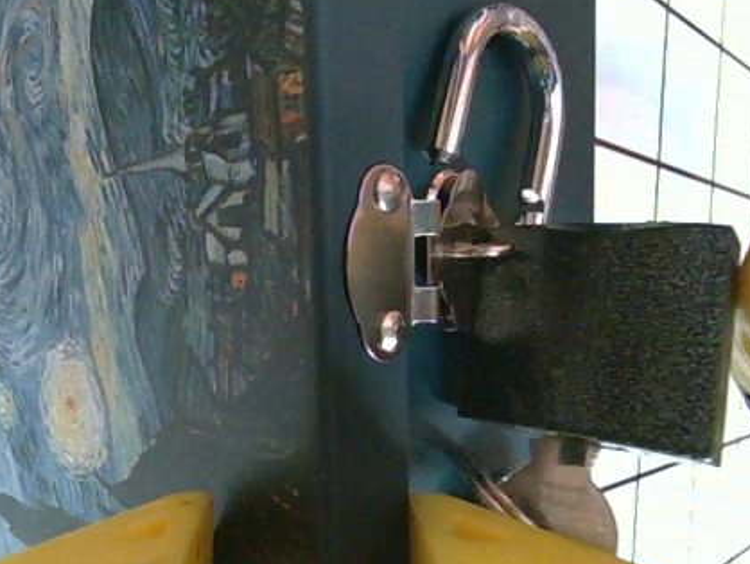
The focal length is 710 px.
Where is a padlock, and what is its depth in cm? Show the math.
Location: (596, 327)
Opposite edges: (361, 188), (739, 257)
Size in pixels = sqrt((739 - 361)^2 + (257 - 188)^2) = 384 px
Physical size ≈ 4.6 cm
Distance = focal length * physical size / size in pixels = 710 * 4.6 / 384 = 8.5 cm
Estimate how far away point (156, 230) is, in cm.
10.0
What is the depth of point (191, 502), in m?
0.087
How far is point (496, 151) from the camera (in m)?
0.110
